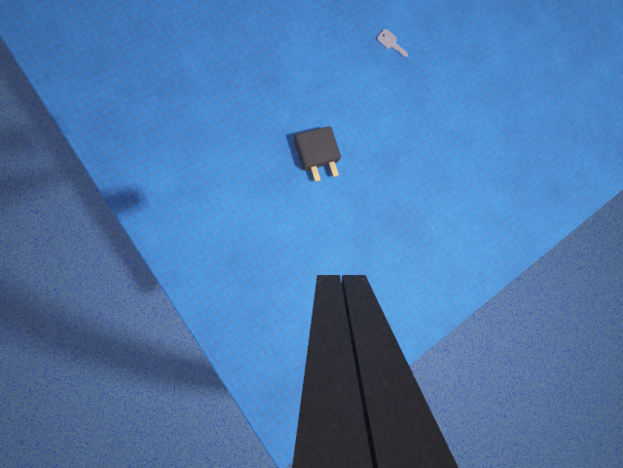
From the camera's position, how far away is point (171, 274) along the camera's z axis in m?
0.297

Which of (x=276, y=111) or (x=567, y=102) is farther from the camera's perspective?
(x=567, y=102)

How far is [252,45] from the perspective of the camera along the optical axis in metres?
0.340

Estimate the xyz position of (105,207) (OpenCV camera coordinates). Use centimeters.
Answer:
(-77.8, -10.1, 108.8)

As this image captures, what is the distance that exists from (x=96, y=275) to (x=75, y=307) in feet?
0.424

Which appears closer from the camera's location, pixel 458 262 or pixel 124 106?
pixel 124 106

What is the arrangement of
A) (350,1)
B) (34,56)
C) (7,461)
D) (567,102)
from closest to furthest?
(34,56)
(350,1)
(567,102)
(7,461)

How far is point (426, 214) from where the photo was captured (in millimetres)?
353

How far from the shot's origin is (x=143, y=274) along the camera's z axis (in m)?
1.084

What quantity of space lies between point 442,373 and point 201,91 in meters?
1.369

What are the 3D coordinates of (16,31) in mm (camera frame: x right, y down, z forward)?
(-306, -209, 298)

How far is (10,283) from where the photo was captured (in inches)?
39.76

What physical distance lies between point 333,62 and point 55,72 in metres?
0.302

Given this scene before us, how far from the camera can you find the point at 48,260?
3.402 feet

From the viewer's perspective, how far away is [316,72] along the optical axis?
13.76 inches

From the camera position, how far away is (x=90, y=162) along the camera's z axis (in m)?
0.296

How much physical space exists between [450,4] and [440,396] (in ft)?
4.421

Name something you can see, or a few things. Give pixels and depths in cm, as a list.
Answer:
- key [389, 42]: 36.8 cm
- plug [317, 150]: 31.9 cm
